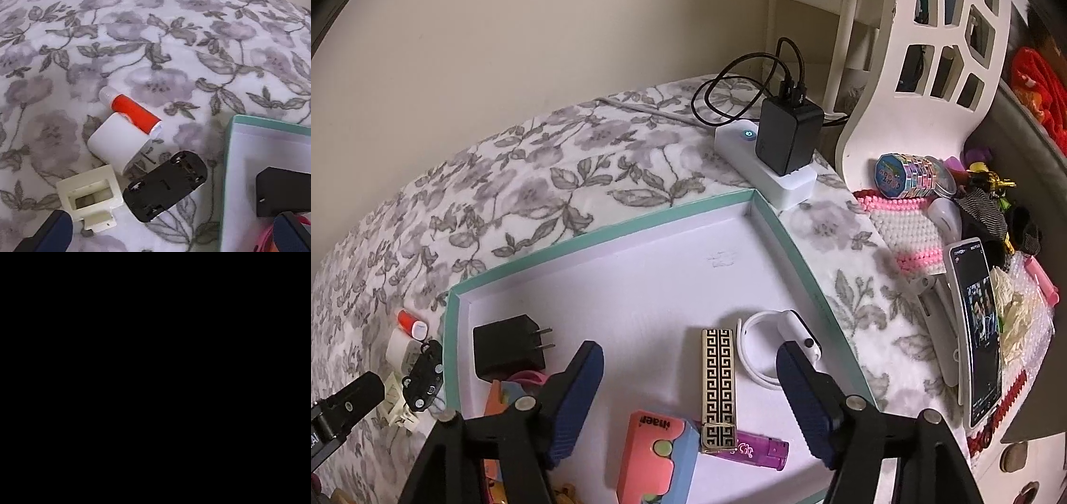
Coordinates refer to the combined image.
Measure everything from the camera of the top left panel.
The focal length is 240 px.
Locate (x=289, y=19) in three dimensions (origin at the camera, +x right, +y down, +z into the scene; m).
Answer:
(0.231, -0.193, 0.349)

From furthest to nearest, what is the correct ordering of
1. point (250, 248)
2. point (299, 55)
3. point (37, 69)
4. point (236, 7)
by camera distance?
point (236, 7), point (299, 55), point (37, 69), point (250, 248)

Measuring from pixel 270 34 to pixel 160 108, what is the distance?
0.717 feet

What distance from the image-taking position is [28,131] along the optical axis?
0.237 metres

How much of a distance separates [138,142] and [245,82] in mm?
149

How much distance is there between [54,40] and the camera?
30.0cm

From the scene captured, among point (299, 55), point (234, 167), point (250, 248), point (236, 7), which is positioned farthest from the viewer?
point (236, 7)

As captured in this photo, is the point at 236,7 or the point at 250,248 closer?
the point at 250,248

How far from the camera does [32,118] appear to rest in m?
0.244

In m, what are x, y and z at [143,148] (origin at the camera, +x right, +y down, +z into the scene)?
(-0.011, 0.020, 0.212)

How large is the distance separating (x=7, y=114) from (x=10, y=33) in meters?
0.160

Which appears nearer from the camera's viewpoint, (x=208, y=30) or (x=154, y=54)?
(x=154, y=54)

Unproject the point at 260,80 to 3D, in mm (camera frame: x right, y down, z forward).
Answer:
(124, -56, 266)

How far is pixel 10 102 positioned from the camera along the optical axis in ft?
0.831

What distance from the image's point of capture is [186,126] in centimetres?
24.3

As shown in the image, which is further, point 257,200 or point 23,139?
point 23,139

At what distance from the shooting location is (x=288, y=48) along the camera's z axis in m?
0.309

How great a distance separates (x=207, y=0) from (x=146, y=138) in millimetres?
277

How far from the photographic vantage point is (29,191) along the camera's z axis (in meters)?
0.207

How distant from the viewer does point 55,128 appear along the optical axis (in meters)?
0.239

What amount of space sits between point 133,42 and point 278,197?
0.238 metres

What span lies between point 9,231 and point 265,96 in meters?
0.315

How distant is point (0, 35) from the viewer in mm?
314
